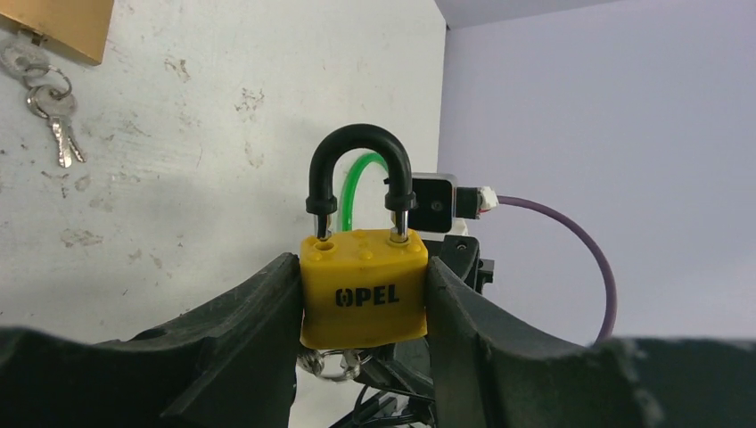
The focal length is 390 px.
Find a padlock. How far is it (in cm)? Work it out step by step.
Location: (363, 267)
Edges: (364, 124), (364, 347)
Apparent span = 347 - 124 = 223 px
True span ≈ 7.7 cm
Distance = focal length · true span / apparent span = 390 · 7.7 / 223 = 13.5 cm
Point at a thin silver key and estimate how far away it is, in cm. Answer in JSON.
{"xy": [53, 109], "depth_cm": 20.8}
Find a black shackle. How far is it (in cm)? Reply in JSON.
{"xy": [360, 135], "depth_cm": 11.9}
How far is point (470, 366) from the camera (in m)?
0.069
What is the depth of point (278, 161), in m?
0.375
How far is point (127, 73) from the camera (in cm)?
24.5
